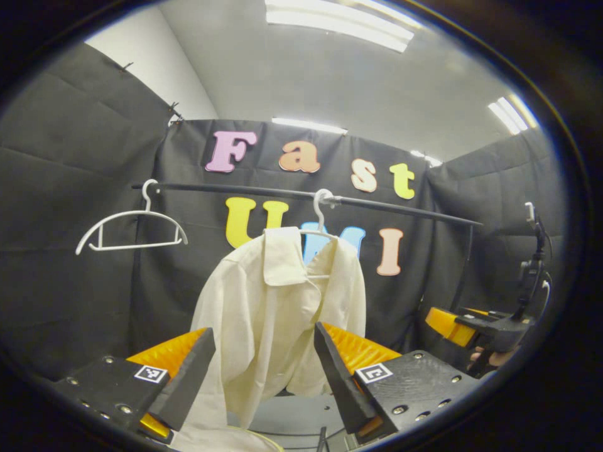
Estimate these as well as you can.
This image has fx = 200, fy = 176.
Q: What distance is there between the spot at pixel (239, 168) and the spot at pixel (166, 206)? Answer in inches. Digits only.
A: 19.4
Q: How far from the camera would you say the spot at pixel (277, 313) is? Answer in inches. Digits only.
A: 13.0
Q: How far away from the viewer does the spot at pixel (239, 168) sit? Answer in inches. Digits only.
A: 42.6
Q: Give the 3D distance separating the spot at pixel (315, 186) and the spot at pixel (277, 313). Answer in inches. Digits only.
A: 36.4
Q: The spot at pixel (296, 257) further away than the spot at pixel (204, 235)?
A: Nope.
